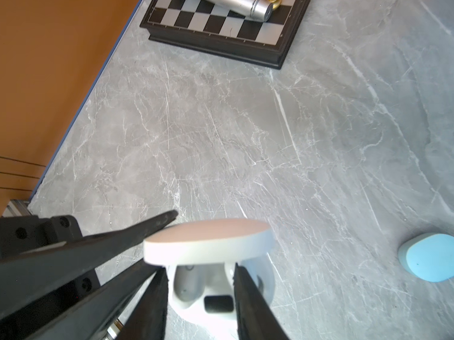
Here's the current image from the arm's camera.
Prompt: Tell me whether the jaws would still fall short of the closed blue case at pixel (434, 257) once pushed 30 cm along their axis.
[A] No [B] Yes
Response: [A] No

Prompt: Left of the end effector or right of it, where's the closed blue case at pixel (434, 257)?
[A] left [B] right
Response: [B] right

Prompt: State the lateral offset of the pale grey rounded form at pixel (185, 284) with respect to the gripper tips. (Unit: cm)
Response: 0.9 cm to the left

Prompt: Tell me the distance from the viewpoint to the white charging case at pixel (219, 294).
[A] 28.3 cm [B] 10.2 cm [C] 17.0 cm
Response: [B] 10.2 cm

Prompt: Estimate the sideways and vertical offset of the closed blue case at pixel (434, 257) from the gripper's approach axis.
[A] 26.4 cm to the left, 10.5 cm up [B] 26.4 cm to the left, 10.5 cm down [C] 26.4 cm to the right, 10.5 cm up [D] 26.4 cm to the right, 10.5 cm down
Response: [D] 26.4 cm to the right, 10.5 cm down

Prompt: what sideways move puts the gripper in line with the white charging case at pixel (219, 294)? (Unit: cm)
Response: 0.8 cm to the right

